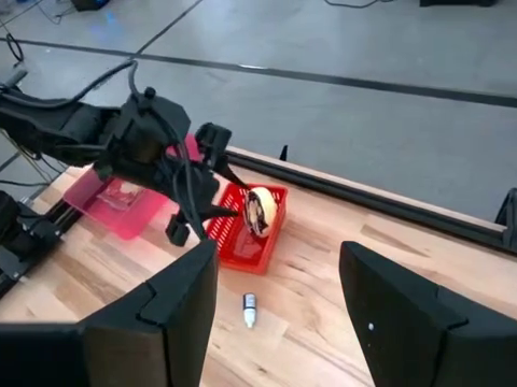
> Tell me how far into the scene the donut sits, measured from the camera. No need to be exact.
555 millimeters
